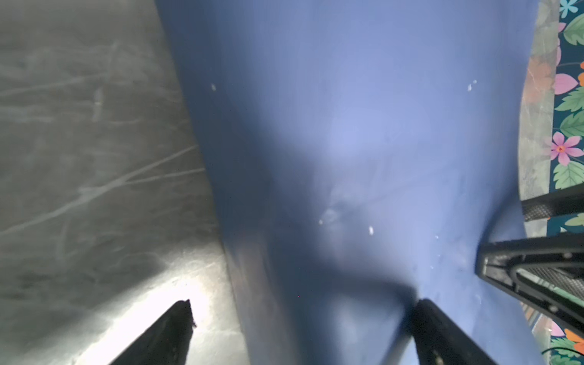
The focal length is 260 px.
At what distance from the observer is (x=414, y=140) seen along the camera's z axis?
64mm

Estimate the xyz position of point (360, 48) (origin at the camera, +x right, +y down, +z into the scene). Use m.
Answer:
(0.014, -0.026, 0.051)

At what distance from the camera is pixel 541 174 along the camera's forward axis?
44.1cm

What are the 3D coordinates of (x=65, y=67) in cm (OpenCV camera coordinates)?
(-7.8, -3.8, 9.1)

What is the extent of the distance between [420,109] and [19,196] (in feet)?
0.418

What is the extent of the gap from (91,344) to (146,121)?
0.275 feet

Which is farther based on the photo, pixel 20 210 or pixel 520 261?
pixel 520 261

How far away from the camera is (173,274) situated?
0.119 metres

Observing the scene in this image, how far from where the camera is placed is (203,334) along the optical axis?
0.130 meters

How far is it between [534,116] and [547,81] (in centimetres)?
7.8

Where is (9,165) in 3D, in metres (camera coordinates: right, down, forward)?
(-0.091, -0.006, 0.088)

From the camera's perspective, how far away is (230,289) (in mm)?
135

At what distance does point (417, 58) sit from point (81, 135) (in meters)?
0.113

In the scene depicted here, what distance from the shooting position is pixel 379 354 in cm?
8.3

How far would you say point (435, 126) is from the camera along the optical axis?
0.068 metres

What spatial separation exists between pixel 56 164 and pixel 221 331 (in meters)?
0.098

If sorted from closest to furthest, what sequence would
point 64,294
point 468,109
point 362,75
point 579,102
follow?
point 362,75, point 468,109, point 64,294, point 579,102

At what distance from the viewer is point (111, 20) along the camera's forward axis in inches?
3.78

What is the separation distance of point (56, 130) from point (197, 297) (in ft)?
0.276

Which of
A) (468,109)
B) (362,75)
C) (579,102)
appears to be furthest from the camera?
(579,102)

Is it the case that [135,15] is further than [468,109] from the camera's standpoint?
Yes

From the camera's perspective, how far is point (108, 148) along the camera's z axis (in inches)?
3.97

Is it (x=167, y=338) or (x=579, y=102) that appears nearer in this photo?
(x=167, y=338)
